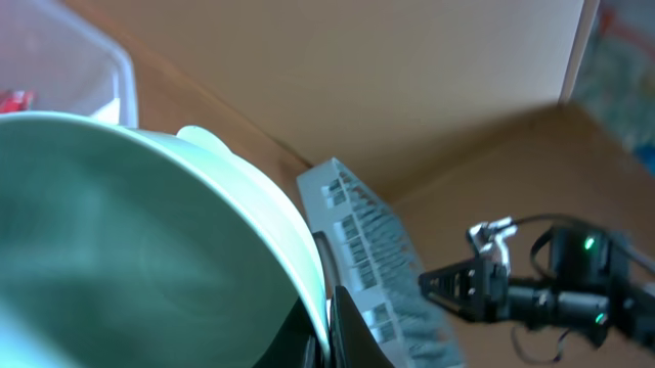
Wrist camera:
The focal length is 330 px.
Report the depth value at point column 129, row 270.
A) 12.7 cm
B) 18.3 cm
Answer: A
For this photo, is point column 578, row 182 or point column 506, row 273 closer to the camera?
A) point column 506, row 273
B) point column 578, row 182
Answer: A
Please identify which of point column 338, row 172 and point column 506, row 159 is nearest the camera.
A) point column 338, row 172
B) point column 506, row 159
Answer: A
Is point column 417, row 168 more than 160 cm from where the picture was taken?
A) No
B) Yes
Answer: A
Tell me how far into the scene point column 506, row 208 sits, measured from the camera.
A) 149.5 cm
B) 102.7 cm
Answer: B
